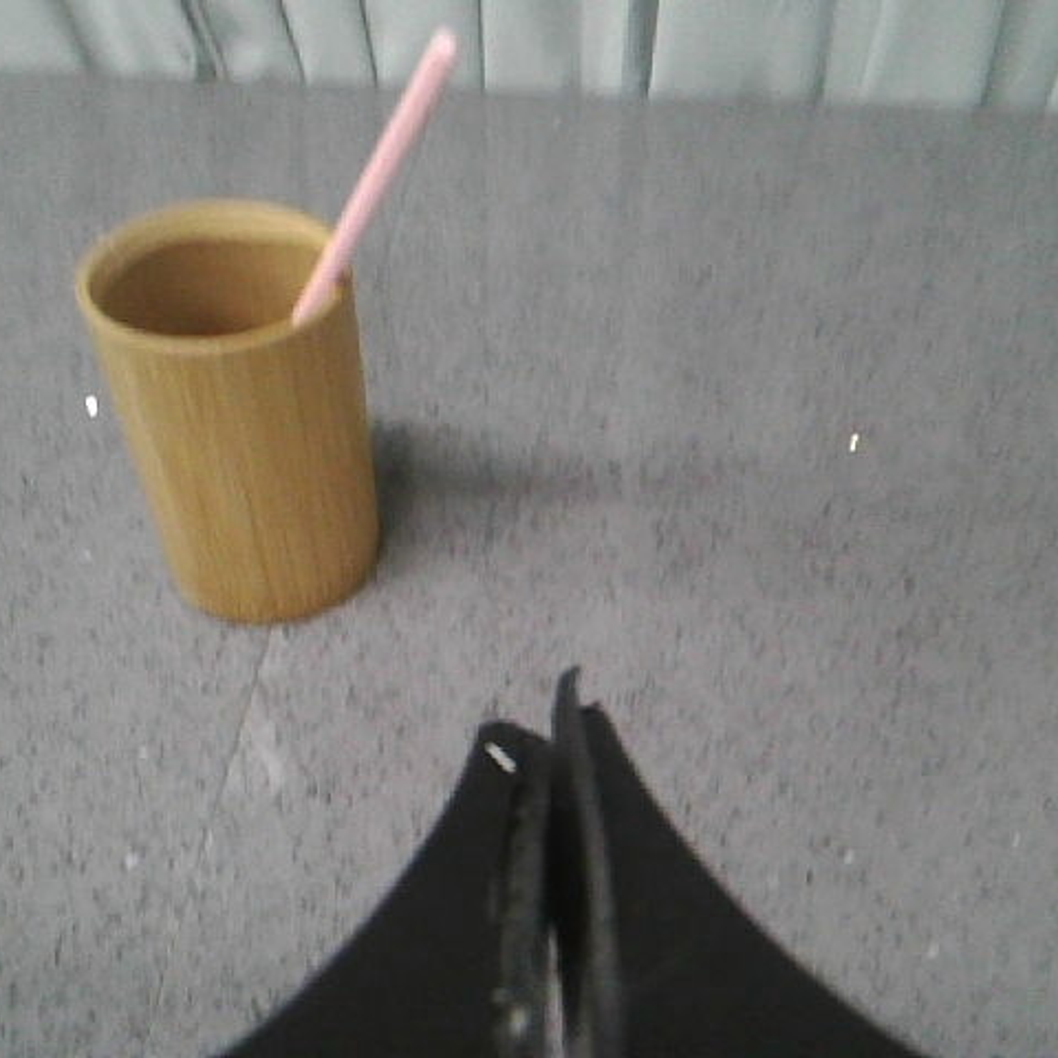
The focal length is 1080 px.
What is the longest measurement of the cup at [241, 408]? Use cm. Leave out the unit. 14.6
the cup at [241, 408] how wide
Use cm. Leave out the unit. 7.6
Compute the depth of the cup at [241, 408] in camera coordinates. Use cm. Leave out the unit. 32.4
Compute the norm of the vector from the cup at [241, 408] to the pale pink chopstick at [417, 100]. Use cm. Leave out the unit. 10.3
